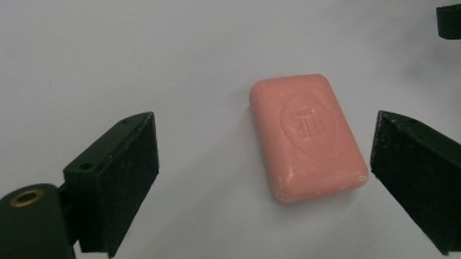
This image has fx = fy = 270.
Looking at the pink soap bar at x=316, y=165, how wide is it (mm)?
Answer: About 50 millimetres
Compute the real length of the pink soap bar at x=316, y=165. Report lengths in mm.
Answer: About 73 millimetres
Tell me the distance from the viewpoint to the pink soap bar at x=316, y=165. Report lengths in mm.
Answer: About 142 millimetres
